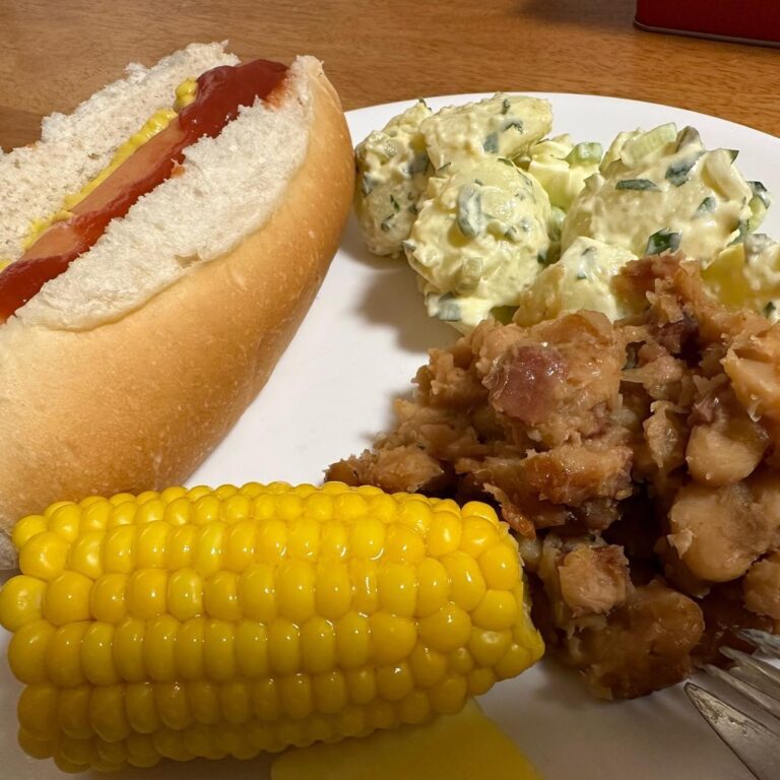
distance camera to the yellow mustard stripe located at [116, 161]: 25.2 centimetres
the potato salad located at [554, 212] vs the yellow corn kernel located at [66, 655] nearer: The yellow corn kernel
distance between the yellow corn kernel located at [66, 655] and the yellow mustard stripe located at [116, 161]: 11.3 centimetres
